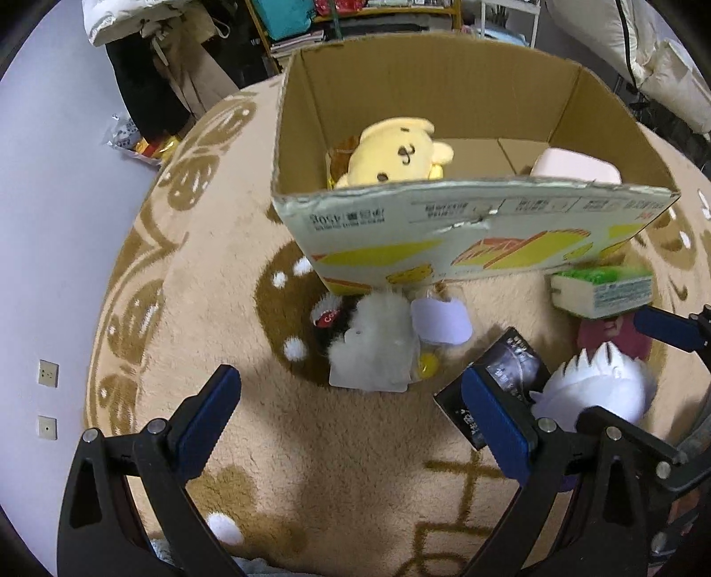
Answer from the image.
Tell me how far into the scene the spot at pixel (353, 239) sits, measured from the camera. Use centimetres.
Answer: Around 11.0 cm.
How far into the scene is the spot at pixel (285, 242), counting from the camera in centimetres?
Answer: Around 21.0 cm.
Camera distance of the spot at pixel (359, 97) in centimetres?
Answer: Around 17.7 cm.
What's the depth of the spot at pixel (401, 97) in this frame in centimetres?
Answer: Around 17.8 cm.
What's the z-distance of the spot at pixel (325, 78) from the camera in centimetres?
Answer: Around 15.6 cm.
